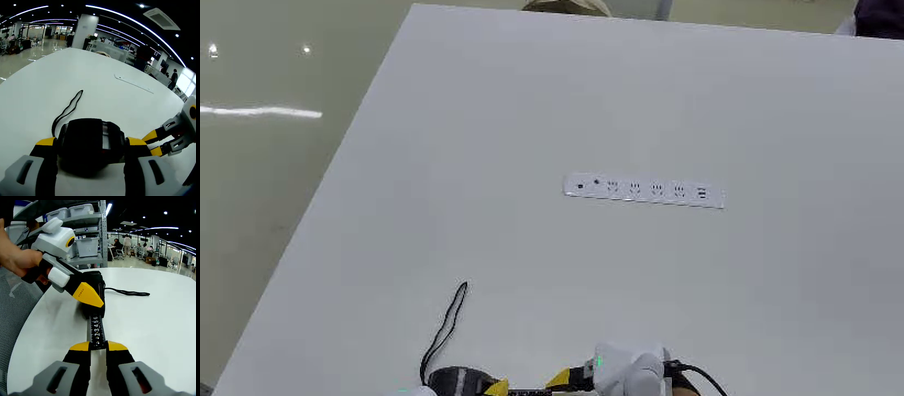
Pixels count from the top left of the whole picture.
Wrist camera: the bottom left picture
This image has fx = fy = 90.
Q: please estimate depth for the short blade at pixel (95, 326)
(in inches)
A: The short blade at pixel (95, 326) appears at a camera distance of 5.4 inches.
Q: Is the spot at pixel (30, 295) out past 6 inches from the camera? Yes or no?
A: Yes
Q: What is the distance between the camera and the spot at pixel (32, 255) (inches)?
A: From where the picture was taken, the spot at pixel (32, 255) is about 4.6 inches away.
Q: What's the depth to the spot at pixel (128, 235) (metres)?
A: Seen from the camera, the spot at pixel (128, 235) lies at a depth of 4.858 metres.
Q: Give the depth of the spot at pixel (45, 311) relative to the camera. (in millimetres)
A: Looking through the camera, the spot at pixel (45, 311) is about 209 millimetres away.
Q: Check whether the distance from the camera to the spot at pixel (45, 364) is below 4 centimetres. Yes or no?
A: No
